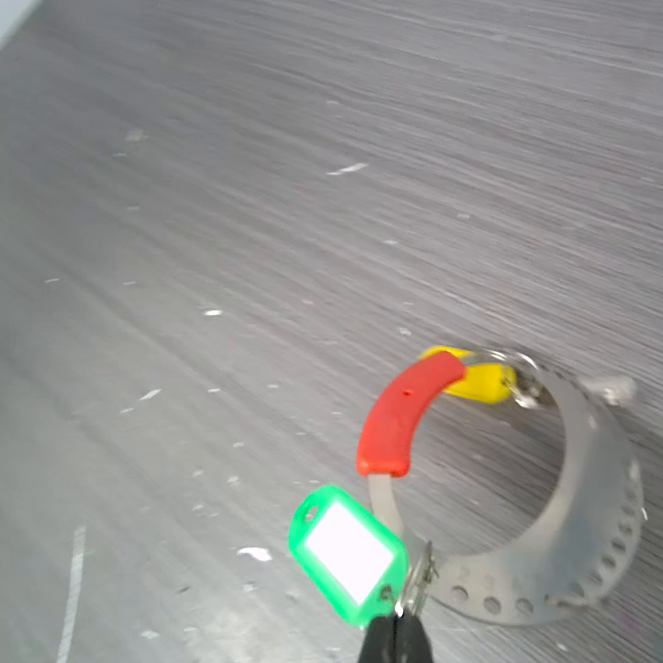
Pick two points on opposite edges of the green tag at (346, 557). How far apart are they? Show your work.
Physical size ~ 2.3 cm
Edge pixels: (315, 583), (385, 526)
Apparent size = sqrt((385 - 315)**2 + (583 - 526)**2) = 90 px
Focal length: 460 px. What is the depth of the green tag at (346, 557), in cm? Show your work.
Depth = focal length * physical size / apparent size = 460 * 2.3 / 90 = 11.8 cm
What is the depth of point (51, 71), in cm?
41.1
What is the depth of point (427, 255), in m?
0.254
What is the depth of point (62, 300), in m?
0.313
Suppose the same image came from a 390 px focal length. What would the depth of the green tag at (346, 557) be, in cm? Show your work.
Depth = focal length * physical size / apparent size = 390 * 2.3 / 90 = 10.0 cm
